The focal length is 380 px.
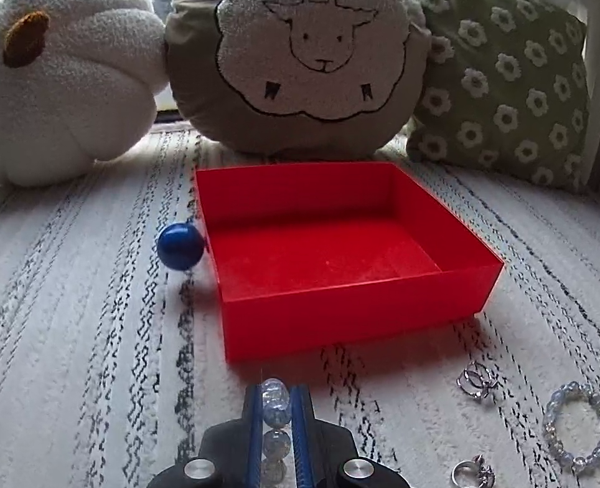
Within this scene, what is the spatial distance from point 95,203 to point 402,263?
32.5cm

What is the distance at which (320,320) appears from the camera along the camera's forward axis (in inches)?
8.55

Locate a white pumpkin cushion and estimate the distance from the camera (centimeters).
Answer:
(51, 77), 34.2 centimeters

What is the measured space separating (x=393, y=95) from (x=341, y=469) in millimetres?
488

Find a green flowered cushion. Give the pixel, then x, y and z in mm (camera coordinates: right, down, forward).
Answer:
[501, 71], at (312, -275, 490)

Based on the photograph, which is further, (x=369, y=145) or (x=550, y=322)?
(x=369, y=145)

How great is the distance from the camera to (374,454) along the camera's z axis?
0.178 metres

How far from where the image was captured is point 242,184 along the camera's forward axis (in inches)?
13.46

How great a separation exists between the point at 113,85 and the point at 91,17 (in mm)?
100

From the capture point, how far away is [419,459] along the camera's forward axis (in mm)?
175

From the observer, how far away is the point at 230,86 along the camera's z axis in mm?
433

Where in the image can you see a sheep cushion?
(303,41)

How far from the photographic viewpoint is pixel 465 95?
0.506 meters

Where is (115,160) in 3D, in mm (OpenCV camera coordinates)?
(-255, -125, 487)

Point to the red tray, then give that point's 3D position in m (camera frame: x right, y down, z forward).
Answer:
(352, 322), at (0.032, 0.047, 0.227)

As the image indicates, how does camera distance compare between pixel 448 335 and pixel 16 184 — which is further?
pixel 16 184

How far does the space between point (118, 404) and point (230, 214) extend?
20.5cm

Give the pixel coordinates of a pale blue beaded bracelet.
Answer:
(273, 412)

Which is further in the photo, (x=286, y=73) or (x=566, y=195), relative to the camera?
(x=566, y=195)

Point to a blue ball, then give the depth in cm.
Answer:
(180, 246), 25.0 cm

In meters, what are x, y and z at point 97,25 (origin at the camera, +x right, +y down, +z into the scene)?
(-0.230, -0.272, 0.357)

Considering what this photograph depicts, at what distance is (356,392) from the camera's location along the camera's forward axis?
0.211 meters

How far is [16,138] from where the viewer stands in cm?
35.3
